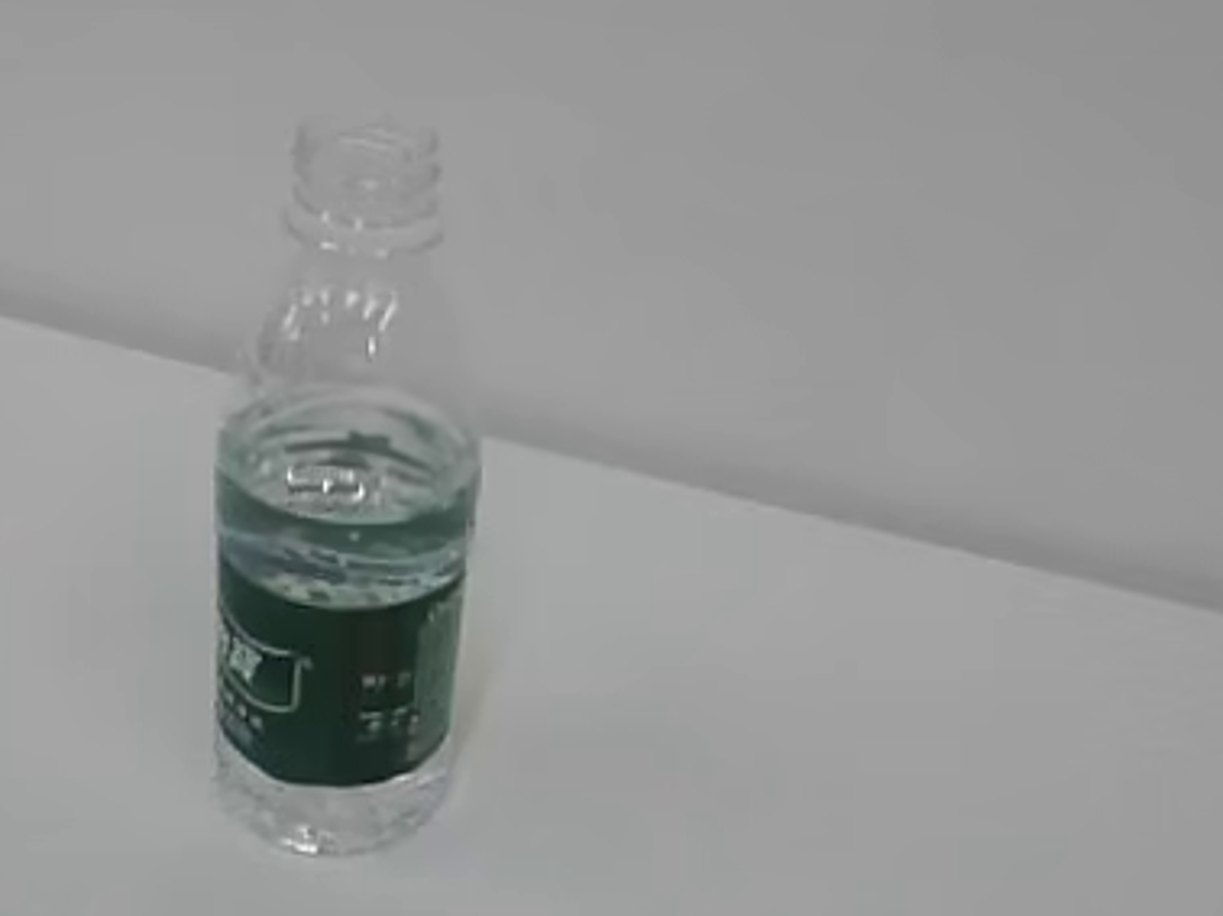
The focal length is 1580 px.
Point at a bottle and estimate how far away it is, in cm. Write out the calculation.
Location: (351, 458)
Edge pixels: (218, 487), (477, 487)
Size in the image = 477 - 218 = 259 px
Physical size ≈ 5.7 cm
Distance from the camera = focal length * physical size / size in the image = 1580 * 5.7 / 259 = 34.8 cm
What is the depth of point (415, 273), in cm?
32.5
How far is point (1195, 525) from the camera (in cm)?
53.4
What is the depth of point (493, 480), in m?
0.550
